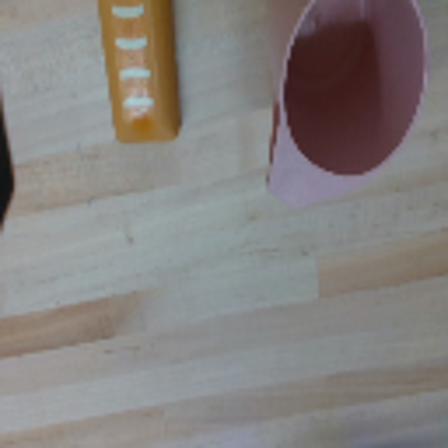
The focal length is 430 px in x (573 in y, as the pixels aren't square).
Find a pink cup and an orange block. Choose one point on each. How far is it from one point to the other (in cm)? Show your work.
Pink cup: pixel (351, 75), depth ≈ 32.6 cm
Orange block: pixel (138, 36), depth ≈ 30.8 cm
Gap across the image ≈ 15.7 cm
Depth gap = 32.6 - 30.8 = 1.8 cm
Distance = sqrt(gap across the image^2 + depth gap^2) = sqrt(15.7^2 + 1.8^2) = 15.8 cm
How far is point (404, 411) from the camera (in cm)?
44.7
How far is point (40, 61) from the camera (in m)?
0.33
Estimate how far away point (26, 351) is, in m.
0.42
